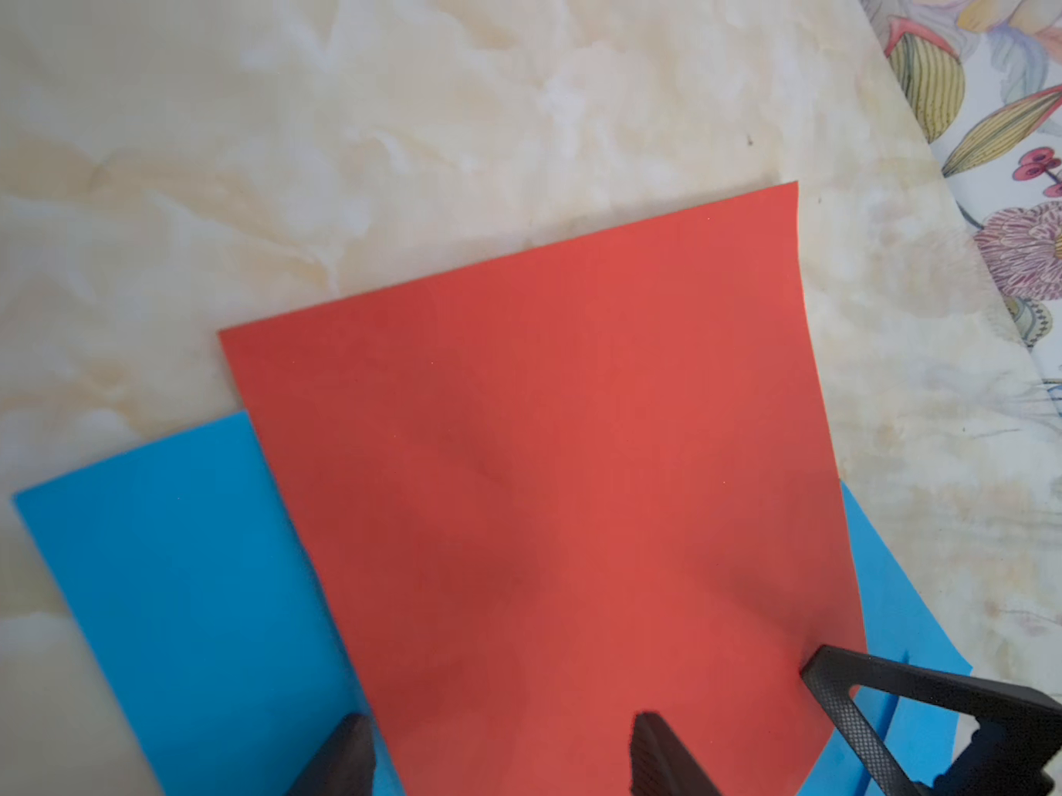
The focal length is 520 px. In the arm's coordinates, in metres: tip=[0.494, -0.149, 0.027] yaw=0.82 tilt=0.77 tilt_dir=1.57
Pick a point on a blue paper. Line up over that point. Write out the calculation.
Blue paper: at (164, 534)
Spot straight below the gripper: (462, 711)
Gap right in the image ≈ -0.052 m
Gap up in the image ≈ 0.038 m
Image right, in the arm's axes = (cos(yaw), sin(yaw)) = (cos(0.82), sin(0.82)) = (0.682, 0.731)
Image up, in the arm's axes = (-sin(yaw), cos(yaw)) = (-0.731, 0.682)
Move = gap right · image right + gap up · image up = -0.052 · (0.682, 0.731) + 0.038 · (-0.731, 0.682) = (-0.063, -0.012) m
Goal = tip + move = (0.494, -0.149) + (-0.063, -0.012) = (0.431, -0.161) m
Distance to move = √((-0.063)² + (-0.012)²) = 0.064 m
Already lined up (within 0.02 m)? 0.064 ≥ 0.02, so no
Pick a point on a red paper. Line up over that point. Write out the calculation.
Red paper: at (545, 438)
Spot straight below the gripper: (462, 711)
Gap right in the image ≈ 0.022 m
Gap up in the image ≈ 0.054 m
Image right, in the arm's axes = (cos(yaw), sin(yaw)) = (cos(0.82), sin(0.82)) = (0.682, 0.731)
Image up, in the arm's axes = (-sin(yaw), cos(yaw)) = (-0.731, 0.682)
Move = gap right · image right + gap up · image up = 0.022 · (0.682, 0.731) + 0.054 · (-0.731, 0.682) = (-0.024, 0.053) m
Goal = tip + move = (0.494, -0.149) + (-0.024, 0.053) = (0.470, -0.096) m
Distance to move = √((-0.024)² + 0.053²) = 0.058 m
Already lined up (within 0.02 m)? 0.058 ≥ 0.02, so no
